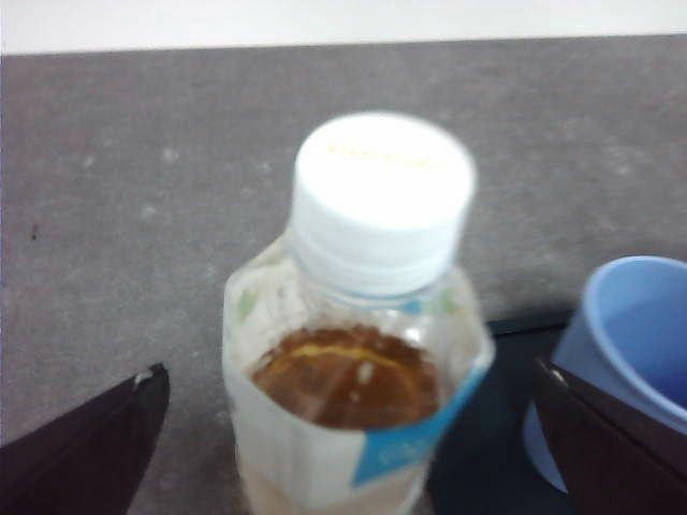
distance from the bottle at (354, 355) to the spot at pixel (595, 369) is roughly 121 mm
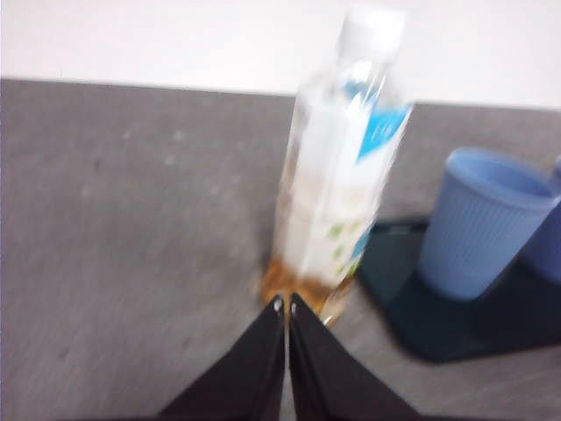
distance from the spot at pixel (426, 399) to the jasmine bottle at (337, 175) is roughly 158 mm
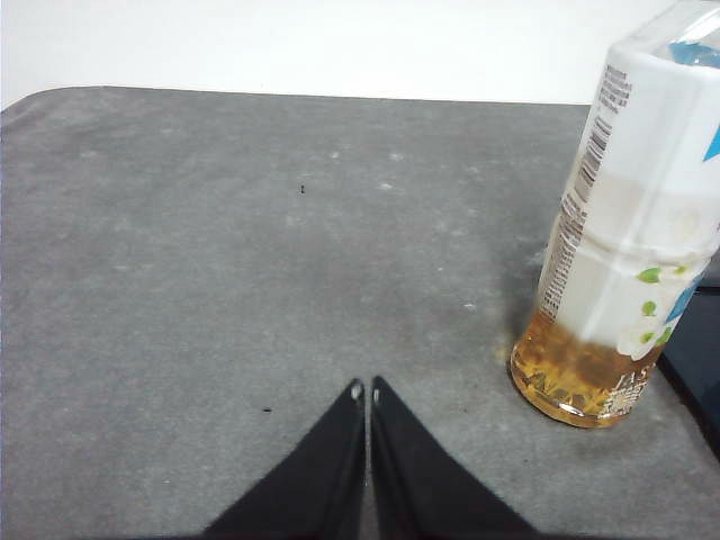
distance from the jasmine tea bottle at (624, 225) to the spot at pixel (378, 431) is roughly 146 mm
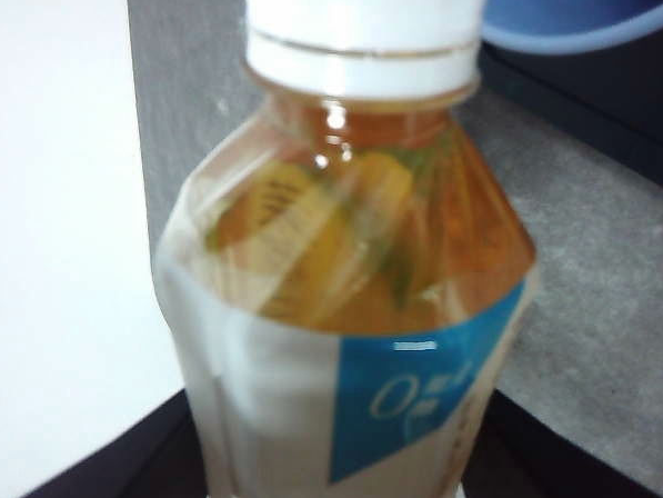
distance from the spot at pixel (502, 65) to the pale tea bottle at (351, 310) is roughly 141 mm
